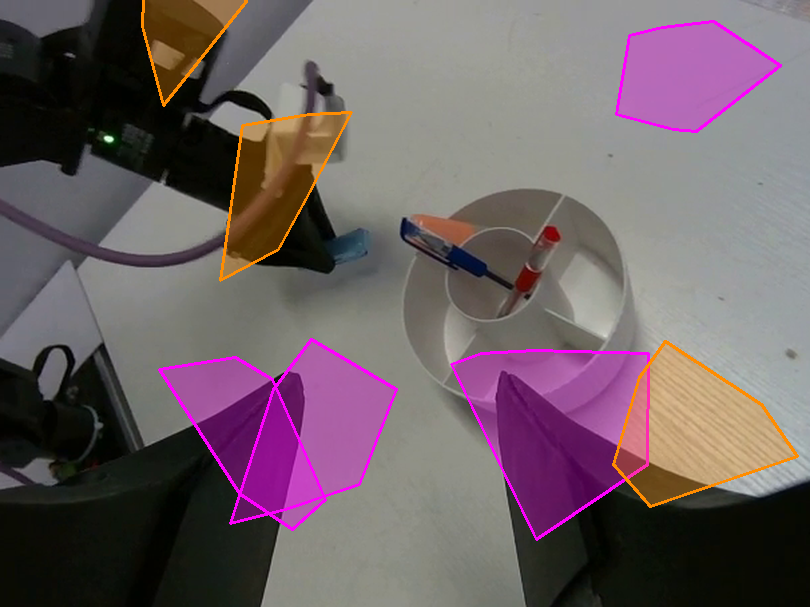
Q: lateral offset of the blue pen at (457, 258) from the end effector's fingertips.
Right 28mm.
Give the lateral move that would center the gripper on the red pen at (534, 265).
Right 68mm.
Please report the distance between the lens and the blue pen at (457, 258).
323mm.
